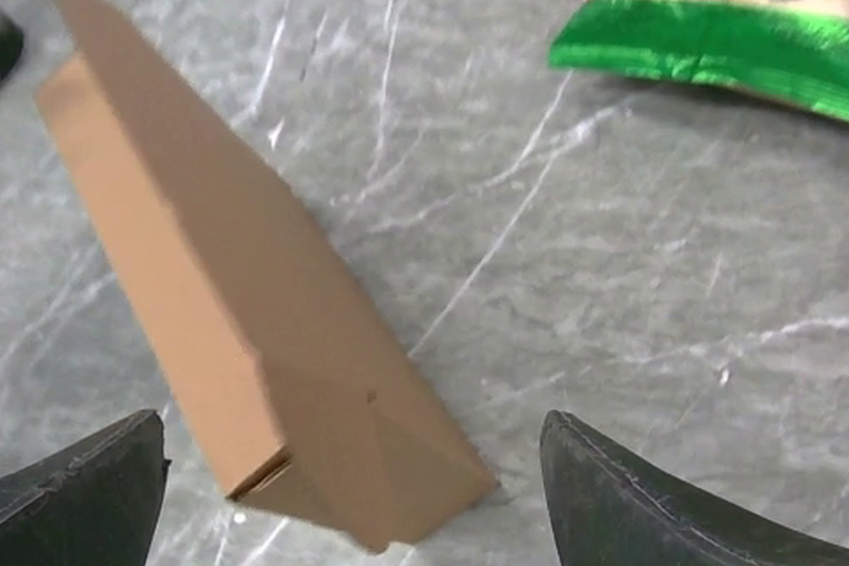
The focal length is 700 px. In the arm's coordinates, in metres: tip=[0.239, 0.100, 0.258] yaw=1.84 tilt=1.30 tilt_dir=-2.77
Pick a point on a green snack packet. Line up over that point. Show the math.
Green snack packet: at (771, 7)
Going straight down, the gripper lands at: (535, 558)
Error right in the picture ≈ 0.150 m
Error up in the picture ≈ 0.242 m
Picture right, in the arm's axes = (cos(yaw), sin(yaw)) = (cos(1.84), sin(1.84)) = (-0.266, 0.964)
Picture up, in the arm's axes = (-sin(yaw), cos(yaw)) = (-0.964, -0.266)
Move = error right × picture right + error up × picture up = 0.150 × (-0.266, 0.964) + 0.242 × (-0.964, -0.266) = (-0.273, 0.080) m
Goal = tip + move = (0.239, 0.100) + (-0.273, 0.080) = (-0.034, 0.180) m
Distance to move = √((-0.273)² + 0.080²) = 0.284 m
Already lined up (within 0.02 m)? 0.284 ≥ 0.02, so no
